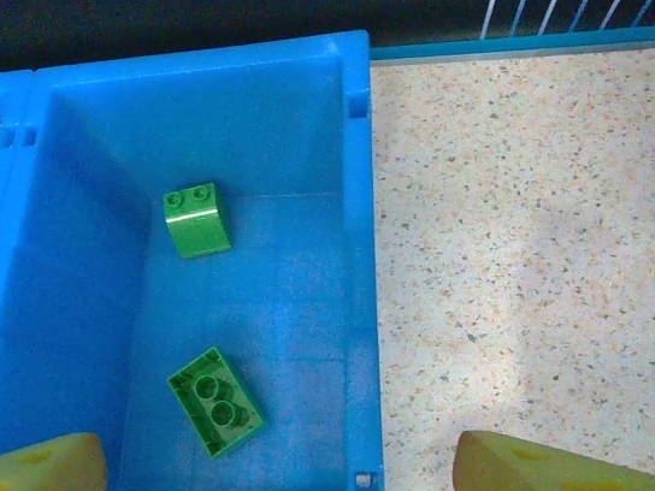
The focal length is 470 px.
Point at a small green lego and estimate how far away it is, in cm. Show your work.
Location: (195, 211)
Edges: (189, 188), (205, 254)
Span in the image = √((205 - 189)² + (254 - 188)²) = 68 px
Real span ≈ 4.0 cm
Depth = focal length × real span / span in the image = 470 × 4.0 / 68 = 27.6 cm
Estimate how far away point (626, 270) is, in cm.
24.8
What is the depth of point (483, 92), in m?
0.297
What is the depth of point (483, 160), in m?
0.283
